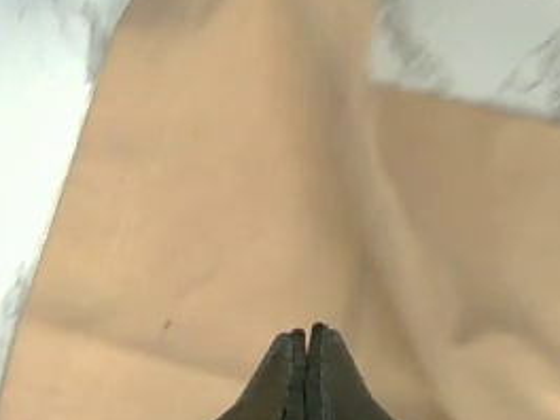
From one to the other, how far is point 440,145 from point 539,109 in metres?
0.036

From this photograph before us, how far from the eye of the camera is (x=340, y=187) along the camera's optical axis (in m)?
0.278

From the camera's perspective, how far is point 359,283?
0.285m

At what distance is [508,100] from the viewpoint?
27.5 cm

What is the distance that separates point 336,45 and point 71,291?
0.393ft

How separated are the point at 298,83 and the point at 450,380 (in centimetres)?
11.8

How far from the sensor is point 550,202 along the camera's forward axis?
281 mm

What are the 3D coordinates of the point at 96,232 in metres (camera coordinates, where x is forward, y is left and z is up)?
(0.278, 0.060, -0.008)

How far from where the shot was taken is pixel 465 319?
288 millimetres

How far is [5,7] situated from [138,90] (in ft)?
0.157

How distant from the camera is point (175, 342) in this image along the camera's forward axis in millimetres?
286

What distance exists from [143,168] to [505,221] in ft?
0.404

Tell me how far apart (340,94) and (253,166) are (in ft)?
0.121

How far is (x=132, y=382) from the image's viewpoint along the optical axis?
0.288 meters

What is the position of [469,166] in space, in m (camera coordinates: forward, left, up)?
(0.278, -0.064, 0.014)

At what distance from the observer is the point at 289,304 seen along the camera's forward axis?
285 mm

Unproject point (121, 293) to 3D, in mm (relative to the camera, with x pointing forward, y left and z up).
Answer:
(282, 53, -28)

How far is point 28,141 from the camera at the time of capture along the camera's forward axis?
0.273 metres
